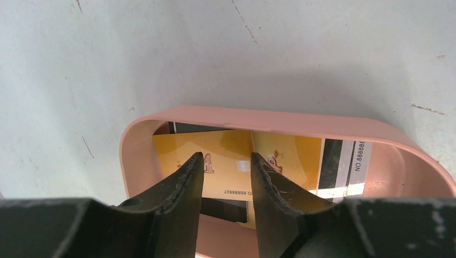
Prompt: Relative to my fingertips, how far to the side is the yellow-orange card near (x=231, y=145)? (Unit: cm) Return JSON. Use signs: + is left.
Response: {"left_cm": -0.3}

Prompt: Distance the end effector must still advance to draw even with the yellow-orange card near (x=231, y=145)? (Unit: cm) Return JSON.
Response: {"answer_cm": 0.7}

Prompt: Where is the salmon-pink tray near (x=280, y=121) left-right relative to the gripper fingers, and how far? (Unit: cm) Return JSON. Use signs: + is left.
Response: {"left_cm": -3.0}

